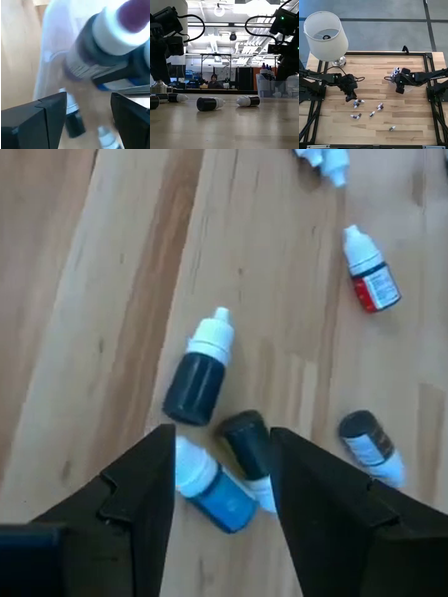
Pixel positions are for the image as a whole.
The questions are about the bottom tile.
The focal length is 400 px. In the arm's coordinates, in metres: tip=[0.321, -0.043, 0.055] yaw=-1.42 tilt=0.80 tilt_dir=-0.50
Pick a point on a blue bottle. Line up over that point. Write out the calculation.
Blue bottle: pixel (213, 494)
Spot straight below the gripper: (146, 456)
Error right in the picture ≈ 0.020 m
Error up in the picture ≈ -0.013 m
Picture right, in the arm's axes = (cos(yaw), sin(yaw)) = (cos(-1.42), sin(-1.42)) = (0.150, -0.989)
Picture up, in the arm's axes = (-sin(yaw), cos(yaw)) = (0.989, 0.150)
Move = error right × picture right + error up × picture up = 0.020 × (0.150, -0.989) + (-0.013) × (0.989, 0.150) = (-0.010, -0.022) m
New position = tip + move = (0.321, -0.043) + (-0.010, -0.022) = (0.311, -0.065) m
Length of the move = √((-0.010)² + (-0.022)²) = 0.024 m
Lined up before moving (within 0.02 m)? 0.024 ≥ 0.02, so no
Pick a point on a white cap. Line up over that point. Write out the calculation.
White cap: pixel (212, 338)
Spot straight below the gripper: (146, 456)
Error right in the picture ≈ 0.018 m
Error up in the picture ≈ 0.045 m
Picture right, in the arm's axes = (cos(yaw), sin(yaw)) = (cos(-1.42), sin(-1.42)) = (0.150, -0.989)
Picture up, in the arm's axes = (-sin(yaw), cos(yaw)) = (0.989, 0.150)
Move = error right × picture right + error up × picture up = 0.018 × (0.150, -0.989) + 0.045 × (0.989, 0.150) = (0.047, -0.011) m
New position = tip + move = (0.321, -0.043) + (0.047, -0.011) = (0.368, -0.054) m
Length of the move = √(0.047² + (-0.011)²) = 0.048 m
Lined up before moving (within 0.02 m)? 0.048 ≥ 0.02, so no
